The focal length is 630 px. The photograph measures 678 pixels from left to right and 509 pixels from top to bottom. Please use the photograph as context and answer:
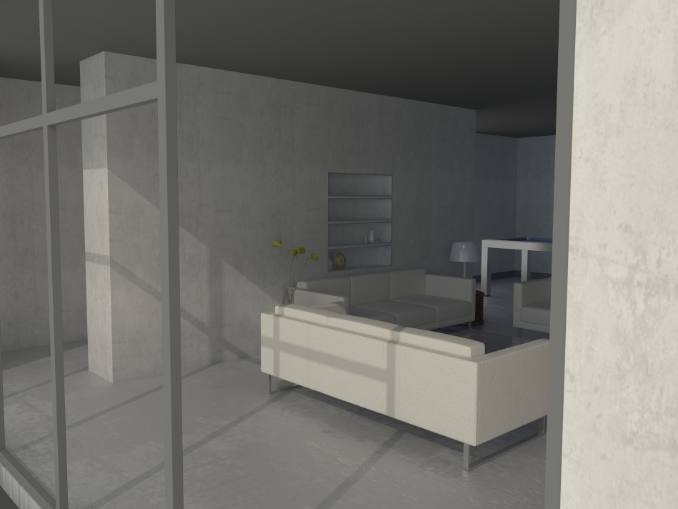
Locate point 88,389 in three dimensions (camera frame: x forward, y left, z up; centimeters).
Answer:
(468, 186, -100)

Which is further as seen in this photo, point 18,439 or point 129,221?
point 129,221

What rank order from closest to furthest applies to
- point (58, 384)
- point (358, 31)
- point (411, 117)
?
point (58, 384)
point (358, 31)
point (411, 117)

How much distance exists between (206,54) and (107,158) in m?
1.08

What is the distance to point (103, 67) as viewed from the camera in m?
4.67

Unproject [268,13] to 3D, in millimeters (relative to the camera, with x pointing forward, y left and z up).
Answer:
(3702, 415, 1412)

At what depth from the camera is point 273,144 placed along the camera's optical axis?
18.8 ft

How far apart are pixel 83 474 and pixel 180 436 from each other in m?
1.67

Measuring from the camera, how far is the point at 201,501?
2.98 meters

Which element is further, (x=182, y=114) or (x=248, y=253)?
(x=248, y=253)

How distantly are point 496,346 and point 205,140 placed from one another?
2.98 m

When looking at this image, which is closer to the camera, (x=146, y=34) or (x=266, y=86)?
(x=146, y=34)

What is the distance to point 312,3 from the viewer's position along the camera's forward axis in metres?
3.51

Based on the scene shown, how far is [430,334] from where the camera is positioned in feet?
11.8

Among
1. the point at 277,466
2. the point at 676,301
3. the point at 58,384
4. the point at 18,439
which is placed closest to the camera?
the point at 676,301

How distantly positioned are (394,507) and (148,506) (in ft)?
3.73

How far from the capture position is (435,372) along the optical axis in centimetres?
343

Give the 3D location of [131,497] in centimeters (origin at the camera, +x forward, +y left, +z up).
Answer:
(302, 99, -116)

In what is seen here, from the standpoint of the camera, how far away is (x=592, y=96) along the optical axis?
0.90 metres

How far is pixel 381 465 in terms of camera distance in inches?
134

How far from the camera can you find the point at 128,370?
16.2 feet

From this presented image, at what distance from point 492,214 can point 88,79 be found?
7692 mm

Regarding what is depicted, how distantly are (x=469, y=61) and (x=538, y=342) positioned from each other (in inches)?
95.8
